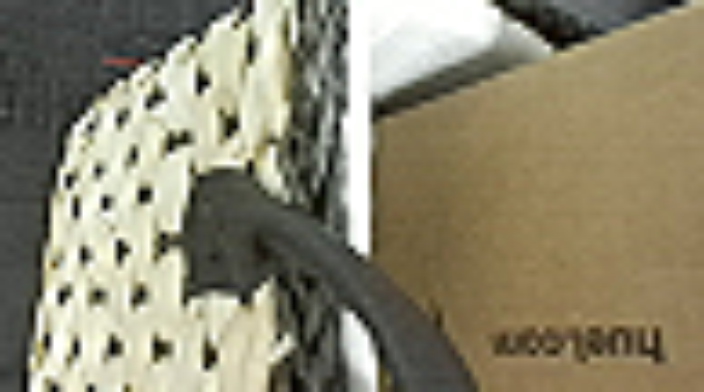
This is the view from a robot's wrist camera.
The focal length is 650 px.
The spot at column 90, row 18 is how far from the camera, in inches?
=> about 29 inches
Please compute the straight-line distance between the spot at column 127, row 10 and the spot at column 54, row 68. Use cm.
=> about 12 centimeters
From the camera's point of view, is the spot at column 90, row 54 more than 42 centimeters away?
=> yep
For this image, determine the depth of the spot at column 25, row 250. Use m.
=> about 0.67 meters
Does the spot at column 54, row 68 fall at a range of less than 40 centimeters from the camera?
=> nope
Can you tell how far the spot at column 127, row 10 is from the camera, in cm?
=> about 78 centimeters
